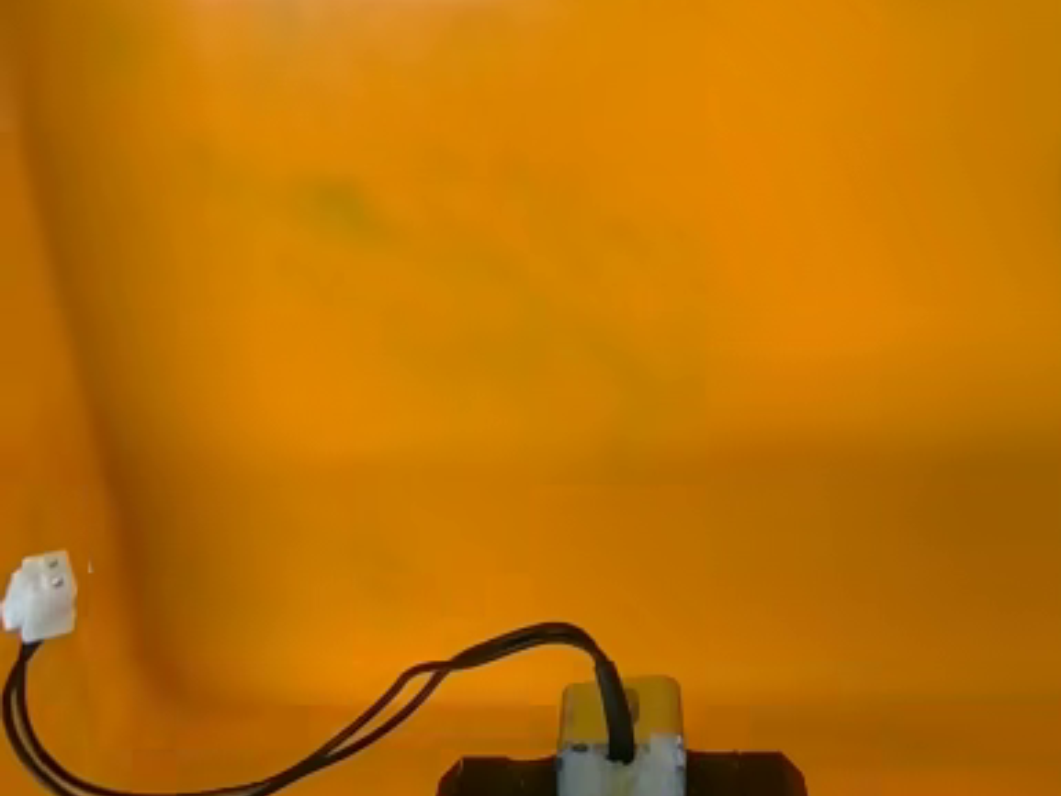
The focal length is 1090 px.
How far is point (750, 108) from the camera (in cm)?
16.8
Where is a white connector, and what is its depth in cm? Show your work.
Position in the image: (48, 593)
Endpoints: (39, 557), (39, 640)
Apparent size = 640 − 557 = 83 px
True size ≈ 1.5 cm
Depth = focal length × true size ÷ apparent size = 1090 × 1.5 ÷ 83 = 19.7 cm
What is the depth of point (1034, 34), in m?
0.161
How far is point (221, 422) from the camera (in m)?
0.193
